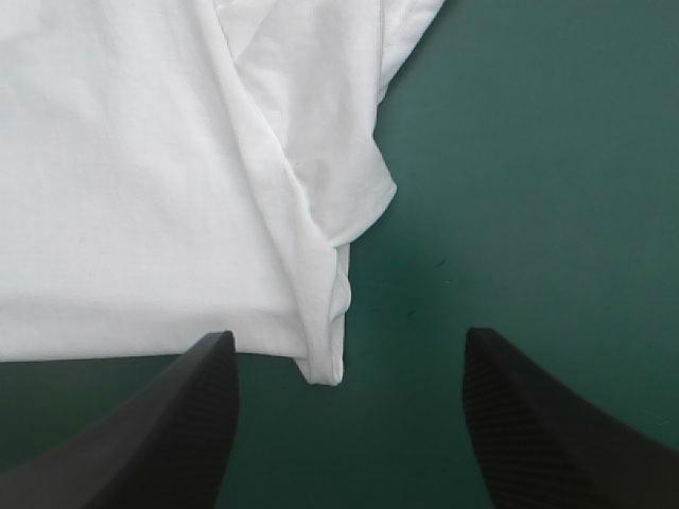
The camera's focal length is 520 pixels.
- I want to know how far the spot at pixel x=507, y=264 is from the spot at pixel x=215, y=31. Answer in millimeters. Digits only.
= 202
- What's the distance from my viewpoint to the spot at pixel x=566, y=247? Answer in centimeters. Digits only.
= 28.1
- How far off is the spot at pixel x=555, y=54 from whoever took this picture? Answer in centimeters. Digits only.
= 28.0
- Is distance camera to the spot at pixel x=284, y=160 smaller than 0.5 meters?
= yes
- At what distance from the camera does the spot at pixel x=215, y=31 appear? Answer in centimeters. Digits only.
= 28.5
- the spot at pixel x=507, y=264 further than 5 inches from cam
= yes
